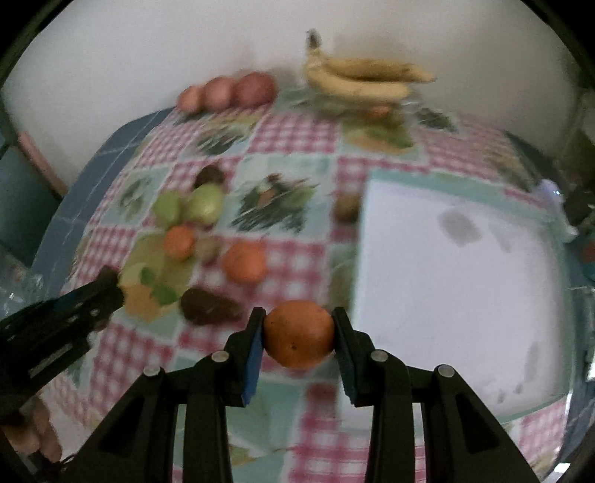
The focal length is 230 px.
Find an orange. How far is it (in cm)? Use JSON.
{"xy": [298, 331], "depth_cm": 9.8}
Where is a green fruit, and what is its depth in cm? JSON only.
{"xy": [168, 205], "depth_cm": 22.8}
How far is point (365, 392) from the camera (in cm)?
6.4
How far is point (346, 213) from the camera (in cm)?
21.2
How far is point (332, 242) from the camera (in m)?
0.218
